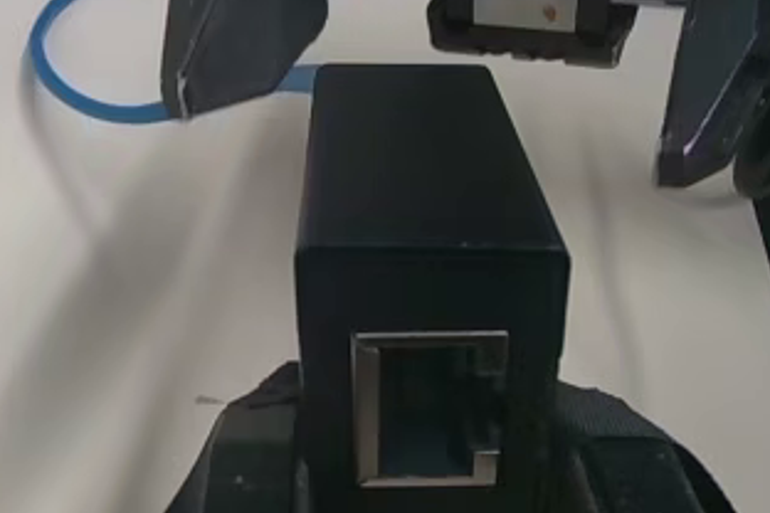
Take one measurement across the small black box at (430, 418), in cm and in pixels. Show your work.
Real size ≈ 1.9 cm
Edge pixels: (302, 418), (549, 418)
Size in the image = 549 − 302 = 247 px
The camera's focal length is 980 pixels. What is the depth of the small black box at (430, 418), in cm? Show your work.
Distance = focal length × real size / size in the image = 980 × 1.9 / 247 = 7.5 cm
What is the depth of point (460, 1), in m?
0.175
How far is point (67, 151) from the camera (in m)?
0.278
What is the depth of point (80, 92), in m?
0.304
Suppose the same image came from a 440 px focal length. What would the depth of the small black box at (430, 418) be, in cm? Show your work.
Distance = focal length × real size / size in the image = 440 × 1.9 / 247 = 3.4 cm
